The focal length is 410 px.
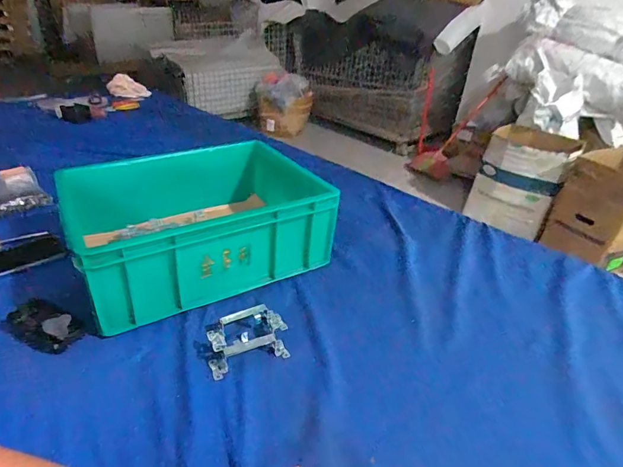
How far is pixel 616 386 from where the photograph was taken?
57.1 centimetres

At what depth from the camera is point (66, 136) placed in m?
1.554

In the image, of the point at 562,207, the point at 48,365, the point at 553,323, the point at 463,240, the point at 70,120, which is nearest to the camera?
the point at 48,365

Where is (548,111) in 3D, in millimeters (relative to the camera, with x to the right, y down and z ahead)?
(1313, -685, 2424)

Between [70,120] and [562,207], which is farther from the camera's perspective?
[562,207]

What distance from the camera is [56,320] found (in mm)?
533

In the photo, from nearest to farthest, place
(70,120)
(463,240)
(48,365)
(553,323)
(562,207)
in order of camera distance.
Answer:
(48,365)
(553,323)
(463,240)
(70,120)
(562,207)

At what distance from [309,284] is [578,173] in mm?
2062

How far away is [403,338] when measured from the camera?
0.611 meters

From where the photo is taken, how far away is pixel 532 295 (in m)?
0.720

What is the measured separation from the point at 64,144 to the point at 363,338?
155.9cm

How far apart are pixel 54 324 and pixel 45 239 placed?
10.34 inches

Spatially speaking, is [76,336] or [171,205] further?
[171,205]

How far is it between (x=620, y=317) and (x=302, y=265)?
504 mm

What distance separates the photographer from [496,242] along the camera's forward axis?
2.888ft

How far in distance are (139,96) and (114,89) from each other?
0.356ft

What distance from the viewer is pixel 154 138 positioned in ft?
5.613

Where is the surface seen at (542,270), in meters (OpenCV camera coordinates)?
(0.415, 0.067, 0.782)

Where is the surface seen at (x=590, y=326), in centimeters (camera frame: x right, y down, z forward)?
(41.8, 14.1, 66.1)

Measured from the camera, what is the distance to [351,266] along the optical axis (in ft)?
2.452

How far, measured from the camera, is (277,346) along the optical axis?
1.865 ft

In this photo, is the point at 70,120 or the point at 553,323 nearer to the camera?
the point at 553,323

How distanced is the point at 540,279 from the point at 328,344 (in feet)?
1.371
